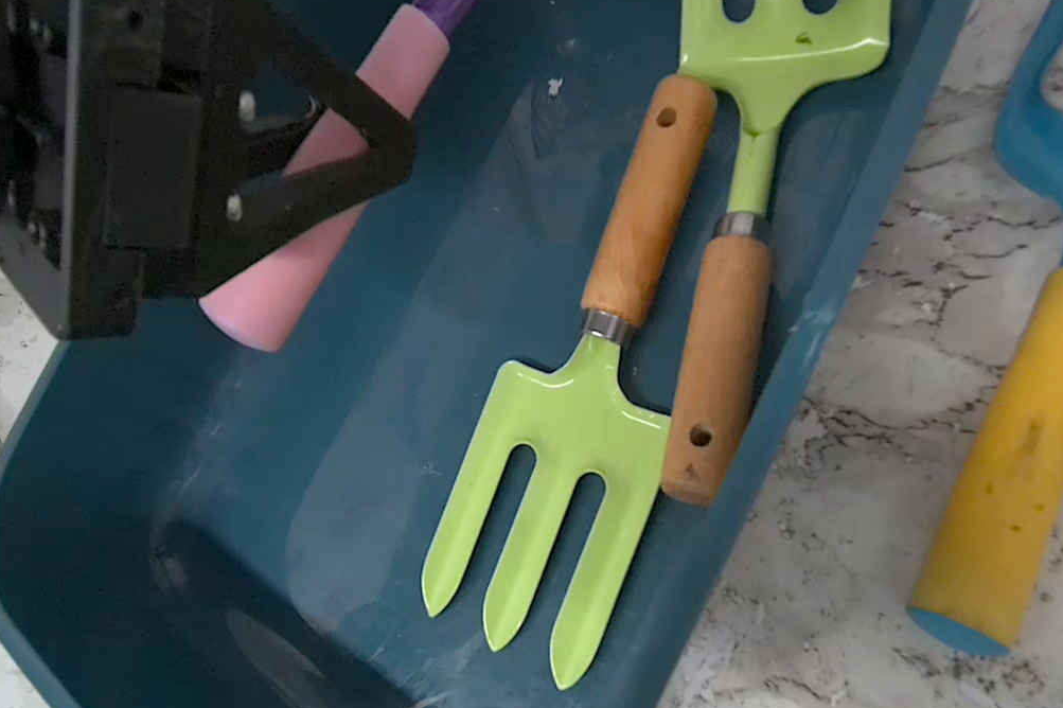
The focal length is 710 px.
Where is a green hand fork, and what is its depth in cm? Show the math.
Pixel: (585, 431)
Endpoints: (493, 650), (709, 90)
Apparent span = √((709 − 493)² + (650 − 90)²) = 600 px
Real span ≈ 18.9 cm
Depth = focal length × real span ÷ apparent span = 710 × 18.9 ÷ 600 = 22.4 cm
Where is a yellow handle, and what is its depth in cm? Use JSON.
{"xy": [974, 590], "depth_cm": 17.7}
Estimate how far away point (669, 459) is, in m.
0.21
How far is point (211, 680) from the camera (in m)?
0.25
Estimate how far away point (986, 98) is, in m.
0.23
